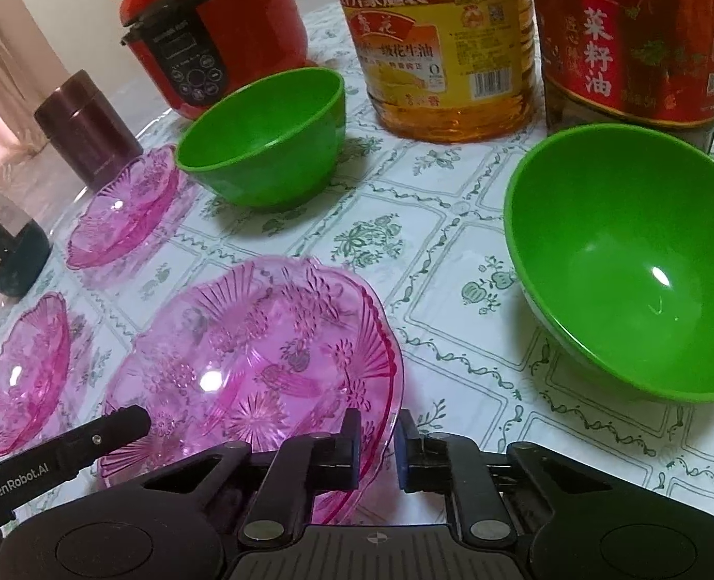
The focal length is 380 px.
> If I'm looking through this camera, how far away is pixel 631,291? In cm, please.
Roughly 17.7 centimeters.
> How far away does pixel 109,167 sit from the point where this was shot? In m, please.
Roughly 0.490 meters.
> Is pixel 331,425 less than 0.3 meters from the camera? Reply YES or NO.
YES.
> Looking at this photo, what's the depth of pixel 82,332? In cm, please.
Roughly 32.0 centimeters.
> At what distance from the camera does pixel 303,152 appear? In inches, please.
Roughly 10.2 inches.
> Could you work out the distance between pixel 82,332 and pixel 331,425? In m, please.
Roughly 0.295 meters.
